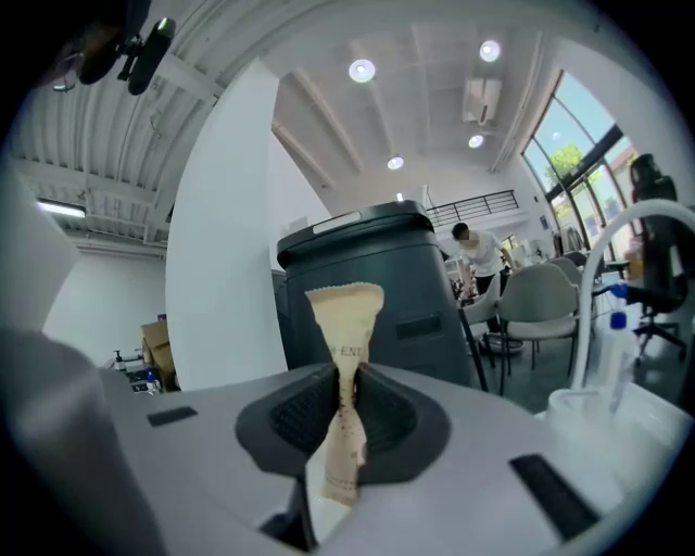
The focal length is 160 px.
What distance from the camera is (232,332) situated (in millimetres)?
306

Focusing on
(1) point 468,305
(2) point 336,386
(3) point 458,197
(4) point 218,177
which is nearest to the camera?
(2) point 336,386

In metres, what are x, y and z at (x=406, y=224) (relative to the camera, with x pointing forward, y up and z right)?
(0.418, 0.152, 0.156)

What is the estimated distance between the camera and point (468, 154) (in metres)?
4.016

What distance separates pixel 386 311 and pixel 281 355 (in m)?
0.308

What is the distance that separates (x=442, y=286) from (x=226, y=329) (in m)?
0.529

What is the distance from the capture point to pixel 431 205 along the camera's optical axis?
508.3 centimetres

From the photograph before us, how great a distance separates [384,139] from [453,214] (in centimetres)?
334.8

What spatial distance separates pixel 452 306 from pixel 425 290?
0.312 ft

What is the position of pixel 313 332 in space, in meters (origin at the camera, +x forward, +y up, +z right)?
(0.459, -0.153, -0.104)

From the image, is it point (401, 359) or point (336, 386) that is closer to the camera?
point (336, 386)

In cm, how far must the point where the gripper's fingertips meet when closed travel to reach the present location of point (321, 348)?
37.4

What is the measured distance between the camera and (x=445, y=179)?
4.606m

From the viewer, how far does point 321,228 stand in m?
0.406

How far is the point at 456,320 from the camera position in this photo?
391 mm

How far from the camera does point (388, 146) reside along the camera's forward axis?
4.225m

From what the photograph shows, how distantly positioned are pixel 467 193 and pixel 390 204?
6.386 metres

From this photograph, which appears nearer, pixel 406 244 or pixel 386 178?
pixel 406 244

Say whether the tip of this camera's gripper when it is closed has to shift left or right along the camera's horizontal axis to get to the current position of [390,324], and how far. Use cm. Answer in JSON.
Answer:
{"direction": "right", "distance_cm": 11.2}

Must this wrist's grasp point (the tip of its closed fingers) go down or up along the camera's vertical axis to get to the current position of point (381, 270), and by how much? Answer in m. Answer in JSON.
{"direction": "up", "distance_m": 0.077}

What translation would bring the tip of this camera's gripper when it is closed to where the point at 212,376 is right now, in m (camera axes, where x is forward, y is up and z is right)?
(0.129, -0.133, -0.258)

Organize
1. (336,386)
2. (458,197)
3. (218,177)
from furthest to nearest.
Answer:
(458,197) > (218,177) > (336,386)

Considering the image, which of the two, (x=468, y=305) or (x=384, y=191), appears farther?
(x=384, y=191)

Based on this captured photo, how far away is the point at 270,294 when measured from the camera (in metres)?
0.432

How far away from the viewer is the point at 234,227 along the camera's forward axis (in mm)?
357

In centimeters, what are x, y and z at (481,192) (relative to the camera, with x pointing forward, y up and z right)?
(434.4, 302.0, 457.2)

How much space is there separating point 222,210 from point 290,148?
17.532ft
